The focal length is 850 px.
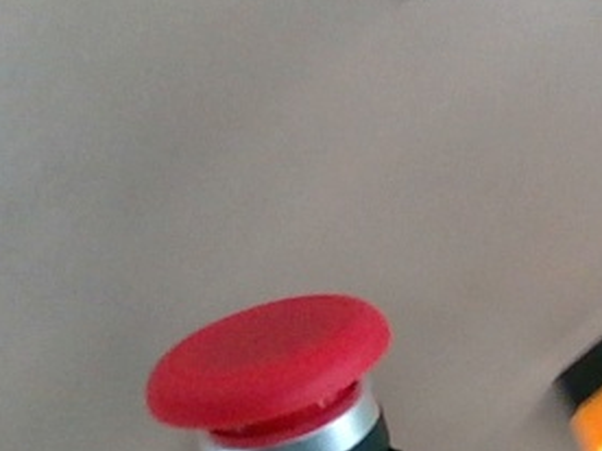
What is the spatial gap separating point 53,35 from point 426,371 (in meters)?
0.22

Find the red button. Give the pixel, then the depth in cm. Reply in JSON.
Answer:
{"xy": [269, 358], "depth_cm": 13.7}

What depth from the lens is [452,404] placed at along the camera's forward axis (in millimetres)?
418

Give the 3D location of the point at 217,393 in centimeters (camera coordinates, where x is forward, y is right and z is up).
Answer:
(13.1, -1.3, -2.6)

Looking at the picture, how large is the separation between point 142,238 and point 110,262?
0.061 ft

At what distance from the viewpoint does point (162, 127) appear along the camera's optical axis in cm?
35.5

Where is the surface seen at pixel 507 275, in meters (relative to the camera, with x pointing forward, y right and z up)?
(0.387, 0.096, -0.023)

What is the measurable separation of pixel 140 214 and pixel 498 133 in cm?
15.4

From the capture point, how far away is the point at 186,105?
0.35 m

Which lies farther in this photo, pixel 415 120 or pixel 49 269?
pixel 49 269

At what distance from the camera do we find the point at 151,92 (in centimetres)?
34.9

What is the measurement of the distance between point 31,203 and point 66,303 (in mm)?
48

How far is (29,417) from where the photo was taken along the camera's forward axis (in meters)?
0.41

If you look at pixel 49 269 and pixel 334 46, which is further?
pixel 49 269

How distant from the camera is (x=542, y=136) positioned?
1.175ft

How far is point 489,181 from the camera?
36.7 centimetres

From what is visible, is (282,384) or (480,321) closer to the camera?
(282,384)

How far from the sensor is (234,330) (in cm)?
15.4
